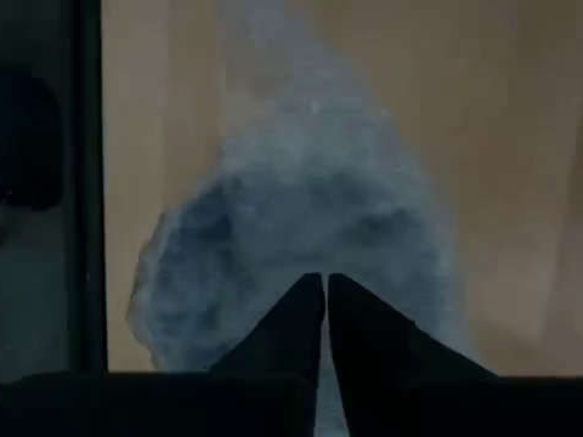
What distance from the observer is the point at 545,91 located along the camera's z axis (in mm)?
203

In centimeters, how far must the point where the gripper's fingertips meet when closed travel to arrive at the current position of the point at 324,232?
9.7

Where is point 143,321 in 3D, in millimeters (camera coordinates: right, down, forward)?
(-78, 54, 205)

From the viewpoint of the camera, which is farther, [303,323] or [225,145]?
[225,145]

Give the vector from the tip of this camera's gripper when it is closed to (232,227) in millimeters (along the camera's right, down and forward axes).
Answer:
(-39, -14, 93)

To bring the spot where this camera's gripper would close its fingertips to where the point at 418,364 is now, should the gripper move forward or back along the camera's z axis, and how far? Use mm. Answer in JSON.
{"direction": "back", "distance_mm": 51}

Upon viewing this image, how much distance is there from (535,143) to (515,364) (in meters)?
0.122

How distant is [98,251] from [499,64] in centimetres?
22.7

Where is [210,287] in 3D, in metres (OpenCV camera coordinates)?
(-0.042, 0.036, 0.205)

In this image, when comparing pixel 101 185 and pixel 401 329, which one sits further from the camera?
pixel 101 185

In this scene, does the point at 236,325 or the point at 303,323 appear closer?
the point at 303,323

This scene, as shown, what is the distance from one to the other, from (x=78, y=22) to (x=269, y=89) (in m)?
0.097

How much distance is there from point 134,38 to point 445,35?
0.154m

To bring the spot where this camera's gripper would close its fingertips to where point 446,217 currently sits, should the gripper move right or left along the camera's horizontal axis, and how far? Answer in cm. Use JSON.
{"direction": "right", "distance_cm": 7.2}

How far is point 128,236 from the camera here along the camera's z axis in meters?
0.202

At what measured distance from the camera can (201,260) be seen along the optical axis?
20.3 cm

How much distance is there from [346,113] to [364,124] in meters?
0.011

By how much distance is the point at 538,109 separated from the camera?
0.204 metres

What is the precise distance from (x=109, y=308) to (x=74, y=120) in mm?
98

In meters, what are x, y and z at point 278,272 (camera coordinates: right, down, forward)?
(-0.007, 0.028, 0.206)

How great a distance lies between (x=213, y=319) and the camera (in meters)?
0.205

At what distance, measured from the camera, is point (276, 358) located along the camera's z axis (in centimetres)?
6.0

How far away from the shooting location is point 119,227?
0.201 m

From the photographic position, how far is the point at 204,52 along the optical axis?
0.194 metres

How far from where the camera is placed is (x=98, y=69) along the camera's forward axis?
0.634ft
